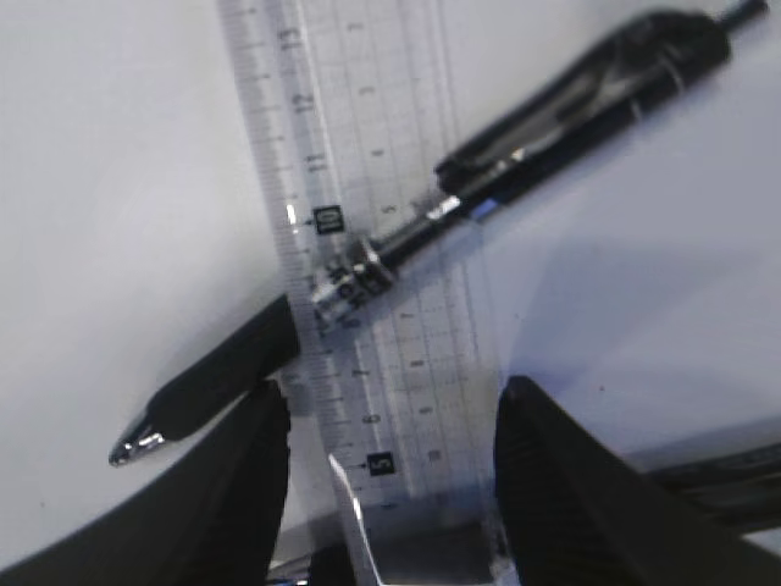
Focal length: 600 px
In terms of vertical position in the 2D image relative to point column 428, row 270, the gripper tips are further down.
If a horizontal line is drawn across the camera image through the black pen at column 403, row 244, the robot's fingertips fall below it.
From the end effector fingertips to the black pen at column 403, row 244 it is 3.2 cm.
